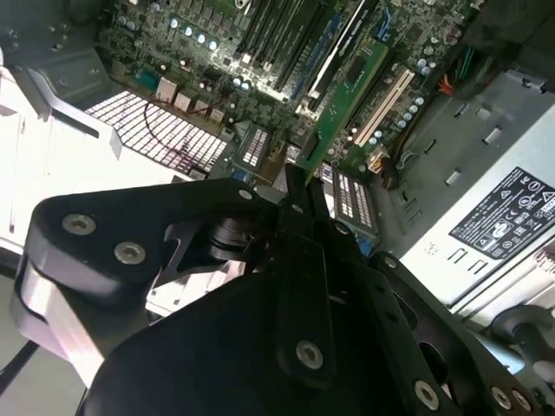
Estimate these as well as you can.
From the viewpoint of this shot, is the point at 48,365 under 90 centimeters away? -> no
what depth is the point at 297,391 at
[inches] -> ~2.5 inches
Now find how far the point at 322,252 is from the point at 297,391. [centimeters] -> ~4.3 centimeters
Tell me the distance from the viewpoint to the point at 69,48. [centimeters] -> ~28.3 centimeters
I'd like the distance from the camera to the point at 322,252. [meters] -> ~0.100 meters
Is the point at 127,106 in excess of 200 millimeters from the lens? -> yes
